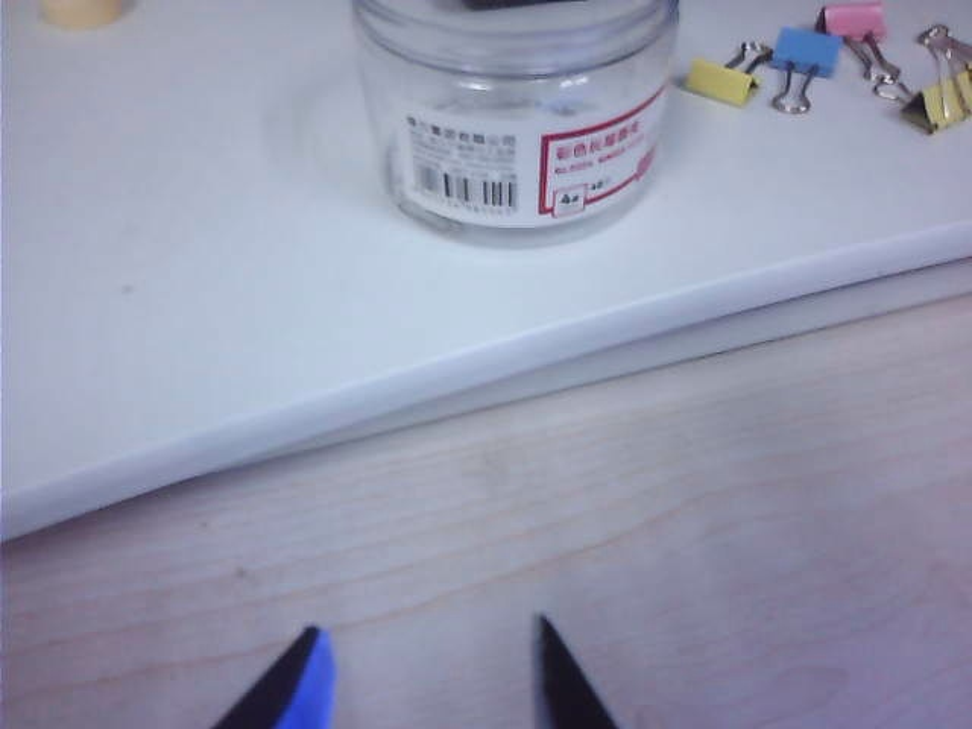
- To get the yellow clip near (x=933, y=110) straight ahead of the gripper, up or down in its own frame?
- Go up.
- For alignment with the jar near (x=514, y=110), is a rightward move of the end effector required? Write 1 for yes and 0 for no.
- 1
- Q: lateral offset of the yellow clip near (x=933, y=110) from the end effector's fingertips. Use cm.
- It's 17 cm right.
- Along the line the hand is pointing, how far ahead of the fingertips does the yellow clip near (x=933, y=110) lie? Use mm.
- 211 mm along the approach axis.
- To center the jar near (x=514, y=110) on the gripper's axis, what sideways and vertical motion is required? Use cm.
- Move the gripper 1 cm right and 5 cm up.
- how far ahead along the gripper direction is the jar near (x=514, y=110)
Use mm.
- Still 134 mm.
